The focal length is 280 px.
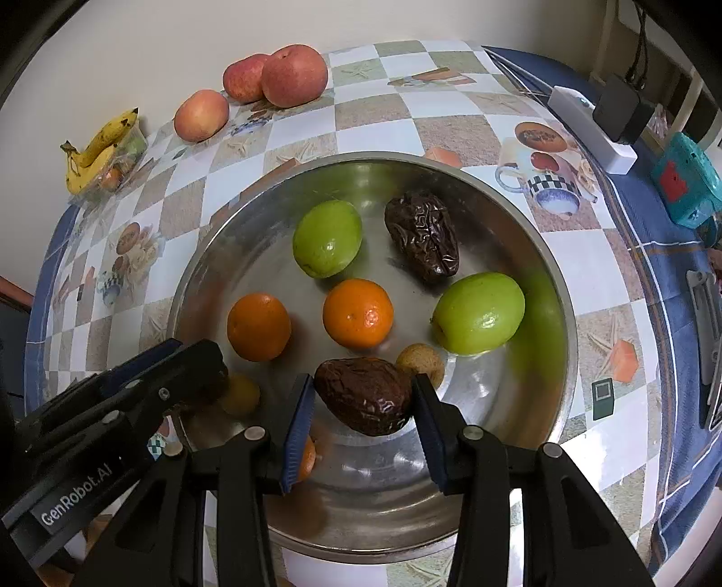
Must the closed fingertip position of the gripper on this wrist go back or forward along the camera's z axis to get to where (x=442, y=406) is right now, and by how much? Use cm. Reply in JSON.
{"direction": "back", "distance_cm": 3.5}

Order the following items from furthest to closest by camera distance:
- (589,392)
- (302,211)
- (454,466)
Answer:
(302,211) → (589,392) → (454,466)

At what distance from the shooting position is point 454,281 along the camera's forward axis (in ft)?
0.52

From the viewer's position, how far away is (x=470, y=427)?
78mm

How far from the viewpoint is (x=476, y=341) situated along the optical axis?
0.391 ft

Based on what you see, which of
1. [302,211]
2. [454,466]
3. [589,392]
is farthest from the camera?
[302,211]

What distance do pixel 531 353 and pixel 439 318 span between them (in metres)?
0.06

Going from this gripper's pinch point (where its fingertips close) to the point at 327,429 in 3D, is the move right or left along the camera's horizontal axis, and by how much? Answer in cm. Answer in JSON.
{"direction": "left", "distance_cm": 1.9}

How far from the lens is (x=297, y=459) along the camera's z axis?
0.258 feet

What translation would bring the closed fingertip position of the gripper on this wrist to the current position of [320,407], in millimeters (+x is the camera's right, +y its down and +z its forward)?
(-24, 20, 23)

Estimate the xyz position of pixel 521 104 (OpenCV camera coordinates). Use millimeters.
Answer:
(163, -207, 184)

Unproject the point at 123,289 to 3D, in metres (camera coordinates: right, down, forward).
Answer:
(-0.253, -0.022, 0.216)

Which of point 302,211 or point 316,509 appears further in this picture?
point 302,211

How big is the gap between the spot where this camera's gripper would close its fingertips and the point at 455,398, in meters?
0.05

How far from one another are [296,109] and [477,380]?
30.5 cm

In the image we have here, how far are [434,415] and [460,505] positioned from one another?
6.7cm

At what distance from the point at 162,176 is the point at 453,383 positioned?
382mm

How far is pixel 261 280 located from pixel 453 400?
14.3 cm

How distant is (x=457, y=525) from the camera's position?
0.09m

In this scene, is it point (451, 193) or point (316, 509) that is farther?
point (451, 193)

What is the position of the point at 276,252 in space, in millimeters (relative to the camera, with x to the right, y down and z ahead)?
(-57, -40, 183)

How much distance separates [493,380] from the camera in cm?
13.8

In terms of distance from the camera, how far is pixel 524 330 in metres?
0.13

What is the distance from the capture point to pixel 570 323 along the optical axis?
0.11 m

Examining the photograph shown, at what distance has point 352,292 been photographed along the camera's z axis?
0.443 ft

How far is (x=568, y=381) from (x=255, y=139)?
1.042 feet

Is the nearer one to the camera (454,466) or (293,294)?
(454,466)
